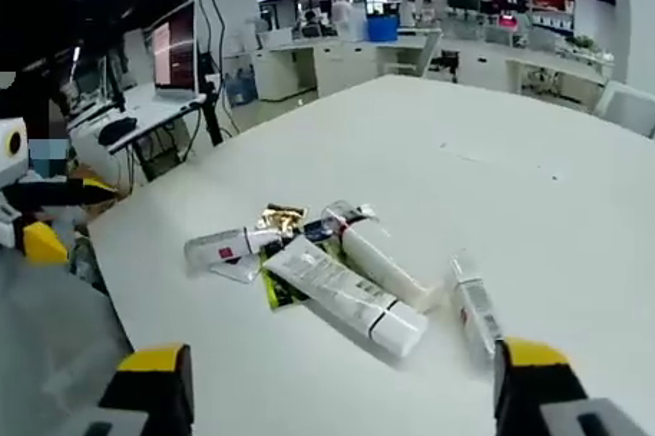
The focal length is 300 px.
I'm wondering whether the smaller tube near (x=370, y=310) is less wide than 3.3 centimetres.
No.
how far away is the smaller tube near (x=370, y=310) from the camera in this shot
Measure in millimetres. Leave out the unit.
250
